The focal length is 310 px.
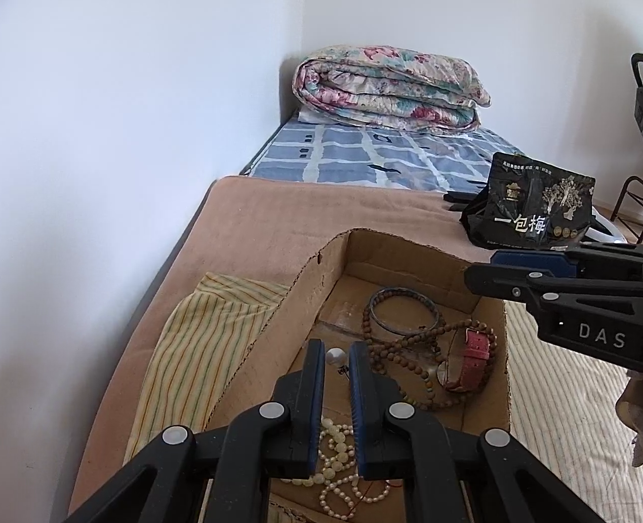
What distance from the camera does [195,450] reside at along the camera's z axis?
6.6 cm

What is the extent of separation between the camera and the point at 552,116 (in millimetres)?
1331

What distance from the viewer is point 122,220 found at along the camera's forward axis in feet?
0.920

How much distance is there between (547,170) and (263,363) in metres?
0.469

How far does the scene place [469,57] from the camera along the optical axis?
1228 millimetres

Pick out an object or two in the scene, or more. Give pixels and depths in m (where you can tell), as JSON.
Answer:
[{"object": "pink-strap watch", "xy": [474, 359], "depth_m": 0.207}, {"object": "striped yellow cloth", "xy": [193, 345], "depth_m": 0.266}, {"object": "long brown bead strand", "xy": [401, 351]}, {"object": "pink blanket", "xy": [283, 213], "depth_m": 0.473}, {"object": "folded floral quilt", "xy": [390, 88], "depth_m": 0.990}, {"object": "small white bead", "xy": [335, 356], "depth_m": 0.262}]

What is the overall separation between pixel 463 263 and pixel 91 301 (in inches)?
14.40

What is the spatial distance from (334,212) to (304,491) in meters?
0.395

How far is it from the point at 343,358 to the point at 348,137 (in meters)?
0.813

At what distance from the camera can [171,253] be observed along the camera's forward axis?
397 mm

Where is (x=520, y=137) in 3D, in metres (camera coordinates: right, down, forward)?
(1.151, -0.738, 1.454)

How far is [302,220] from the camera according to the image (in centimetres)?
46.3

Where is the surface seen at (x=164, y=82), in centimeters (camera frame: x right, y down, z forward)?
(-19.8, -22.4, 30.8)

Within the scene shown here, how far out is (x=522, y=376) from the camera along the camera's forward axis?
249 mm

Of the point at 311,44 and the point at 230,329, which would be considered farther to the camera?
the point at 311,44

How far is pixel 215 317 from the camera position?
297 mm

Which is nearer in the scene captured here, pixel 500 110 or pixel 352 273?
pixel 352 273

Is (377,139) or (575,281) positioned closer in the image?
(575,281)
